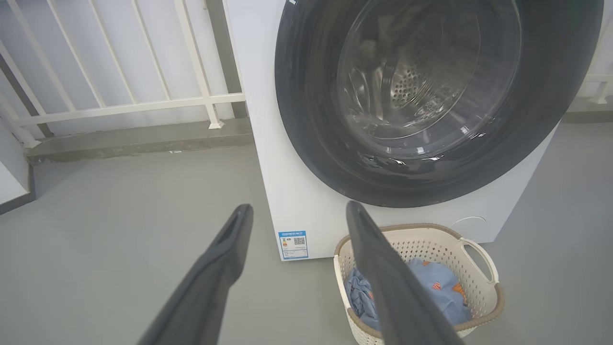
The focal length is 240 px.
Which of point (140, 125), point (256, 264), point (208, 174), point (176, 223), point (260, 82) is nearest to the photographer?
point (260, 82)

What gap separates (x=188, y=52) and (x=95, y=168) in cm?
72.9

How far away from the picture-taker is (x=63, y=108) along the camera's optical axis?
1.077 metres

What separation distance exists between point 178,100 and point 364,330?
1150 millimetres

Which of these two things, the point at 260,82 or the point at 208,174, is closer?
the point at 260,82

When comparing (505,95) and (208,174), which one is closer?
(505,95)

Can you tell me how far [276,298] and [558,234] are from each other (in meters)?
0.805

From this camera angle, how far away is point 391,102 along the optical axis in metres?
0.452

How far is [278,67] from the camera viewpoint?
0.331 meters

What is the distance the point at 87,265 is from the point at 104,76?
81.7cm

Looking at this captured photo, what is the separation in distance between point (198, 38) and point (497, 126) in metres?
1.085

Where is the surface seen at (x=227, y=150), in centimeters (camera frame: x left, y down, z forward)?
(38.3, -8.2, 117.3)

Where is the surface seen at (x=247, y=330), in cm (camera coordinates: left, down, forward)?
(12.4, 35.2, 50.8)

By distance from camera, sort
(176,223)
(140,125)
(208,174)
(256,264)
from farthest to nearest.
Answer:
(140,125)
(208,174)
(176,223)
(256,264)

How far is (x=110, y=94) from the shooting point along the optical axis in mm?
1069

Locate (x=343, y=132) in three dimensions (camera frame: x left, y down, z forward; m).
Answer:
(-0.068, -0.061, 0.421)

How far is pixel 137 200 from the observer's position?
2.939ft

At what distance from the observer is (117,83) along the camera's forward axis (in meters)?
1.046

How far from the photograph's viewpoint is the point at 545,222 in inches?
26.87

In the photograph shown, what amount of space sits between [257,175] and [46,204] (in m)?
0.867

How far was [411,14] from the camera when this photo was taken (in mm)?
356

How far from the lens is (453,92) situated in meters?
0.438

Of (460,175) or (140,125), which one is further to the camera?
(140,125)
